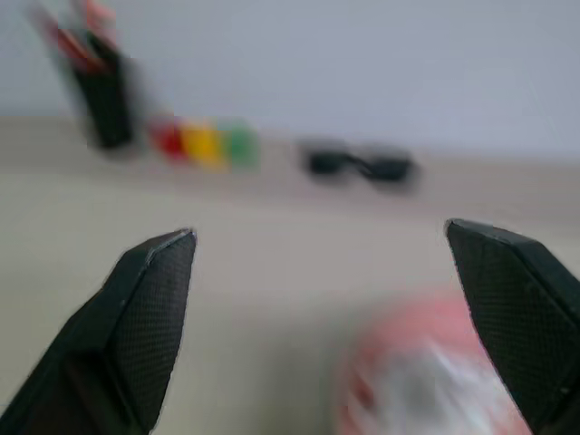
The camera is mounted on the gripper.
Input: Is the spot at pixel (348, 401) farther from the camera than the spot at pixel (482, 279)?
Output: Yes
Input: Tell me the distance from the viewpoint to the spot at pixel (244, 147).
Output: Around 46.0 cm
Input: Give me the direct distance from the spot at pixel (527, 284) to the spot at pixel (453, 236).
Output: Around 3.3 cm
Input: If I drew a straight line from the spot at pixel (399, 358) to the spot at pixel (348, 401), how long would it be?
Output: Around 3.6 cm
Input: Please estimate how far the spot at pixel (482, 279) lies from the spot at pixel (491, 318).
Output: Around 0.9 cm
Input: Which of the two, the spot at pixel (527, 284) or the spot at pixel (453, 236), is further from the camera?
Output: The spot at pixel (453, 236)
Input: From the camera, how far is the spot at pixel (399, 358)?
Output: Around 19.1 cm
